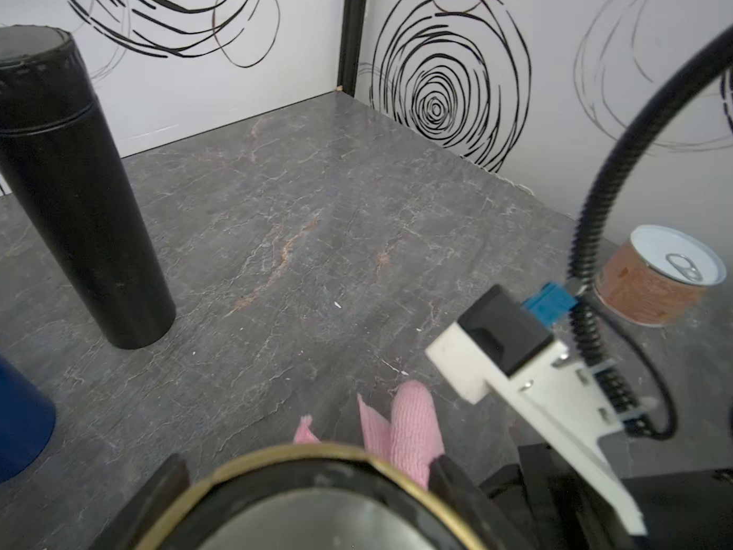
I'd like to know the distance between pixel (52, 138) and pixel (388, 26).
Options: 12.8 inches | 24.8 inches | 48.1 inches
24.8 inches
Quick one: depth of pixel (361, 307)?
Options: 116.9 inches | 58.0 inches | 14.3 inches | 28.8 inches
14.3 inches
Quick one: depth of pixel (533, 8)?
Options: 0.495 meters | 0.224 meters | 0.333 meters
0.495 meters
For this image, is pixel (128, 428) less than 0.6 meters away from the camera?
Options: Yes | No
Yes
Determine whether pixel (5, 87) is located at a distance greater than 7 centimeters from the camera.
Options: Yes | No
Yes
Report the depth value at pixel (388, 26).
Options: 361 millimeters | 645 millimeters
645 millimeters
